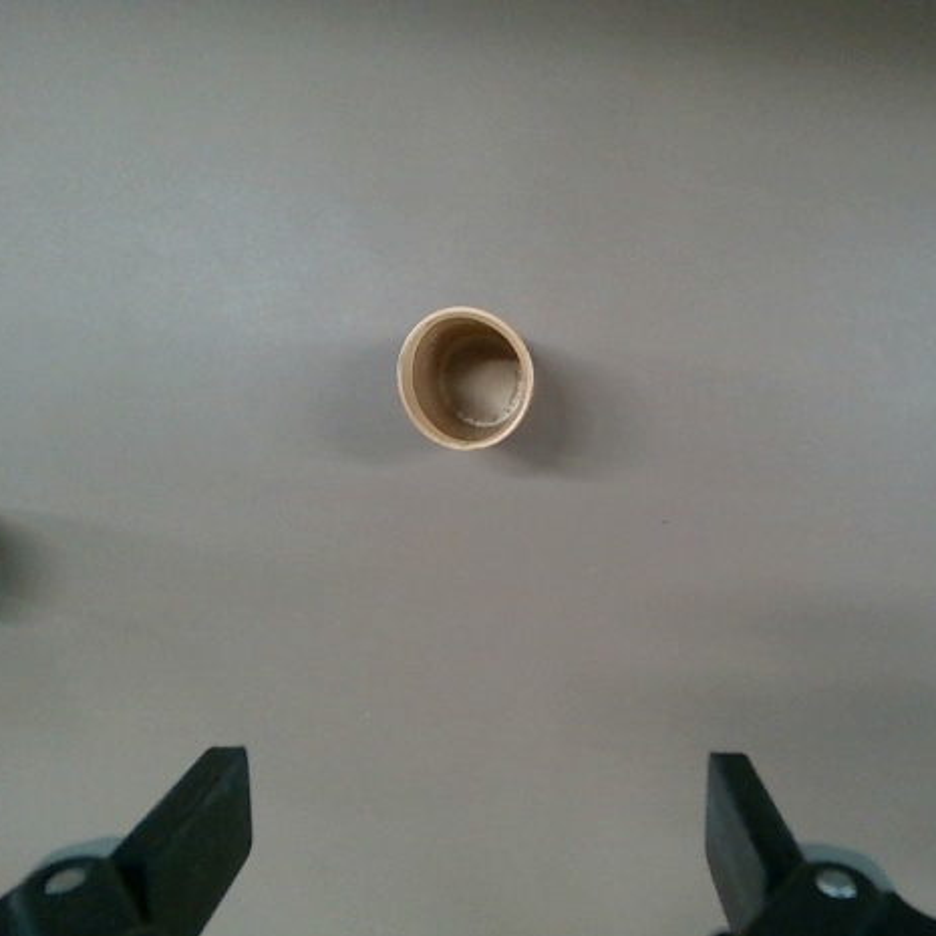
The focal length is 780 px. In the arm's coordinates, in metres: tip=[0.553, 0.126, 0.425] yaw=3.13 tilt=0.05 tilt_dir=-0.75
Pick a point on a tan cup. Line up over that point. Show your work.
Tan cup: at (463, 361)
Spot straight below the gripper: (539, 518)
Error right in the image: about -0.053 m
Error up in the image: about 0.117 m
Image right, in the arm's axes = (cos(yaw), sin(yaw)) = (cos(3.13), sin(3.13)) = (-1.000, 0.012)
Image up, in the arm's axes = (-sin(yaw), cos(yaw)) = (-0.012, -1.000)
Move = error right * image right + error up * image up = -0.053 * (-1.000, 0.012) + 0.117 * (-0.012, -1.000) = (0.052, -0.118) m
Goal = tip + move = (0.553, 0.126) + (0.052, -0.118) = (0.605, 0.008) m
Length of the move = sqrt(0.052^2 + (-0.118)^2) = 0.129 m
Lined up already (within 0.02 m)? 0.129 >= 0.02, so no
